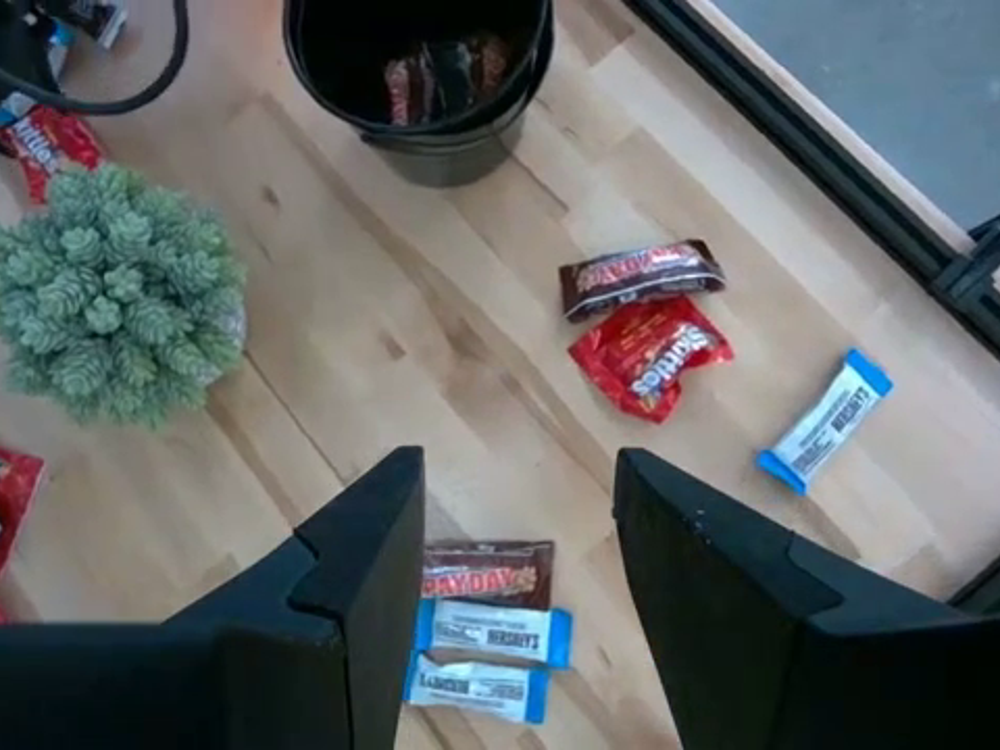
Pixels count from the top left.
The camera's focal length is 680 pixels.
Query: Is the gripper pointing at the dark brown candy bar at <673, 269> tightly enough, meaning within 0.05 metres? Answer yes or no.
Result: No.
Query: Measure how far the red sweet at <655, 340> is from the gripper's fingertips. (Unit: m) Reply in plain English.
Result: From the fingertips, the distance to the red sweet at <655, 340> comes to 0.331 metres.
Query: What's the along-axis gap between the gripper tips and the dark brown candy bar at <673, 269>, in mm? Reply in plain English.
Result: Moving straight along its axis, the tool tip reaches the level of the dark brown candy bar at <673, 269> after 311 millimetres.
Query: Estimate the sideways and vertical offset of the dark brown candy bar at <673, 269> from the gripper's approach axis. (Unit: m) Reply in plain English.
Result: To center the dark brown candy bar at <673, 269> on the tool axis, the gripper moves 0.111 metres to the right and 0.032 metres down.
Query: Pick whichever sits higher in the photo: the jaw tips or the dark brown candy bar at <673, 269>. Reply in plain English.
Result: In the photo, the dark brown candy bar at <673, 269> appears higher than the jaw tips.
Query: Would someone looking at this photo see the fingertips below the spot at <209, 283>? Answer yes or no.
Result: Yes.
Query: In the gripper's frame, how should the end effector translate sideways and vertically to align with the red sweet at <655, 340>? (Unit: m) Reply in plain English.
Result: Aligning the claw with the red sweet at <655, 340> in the end effector's frame takes 0.102 metres to the right and 0.075 metres down.
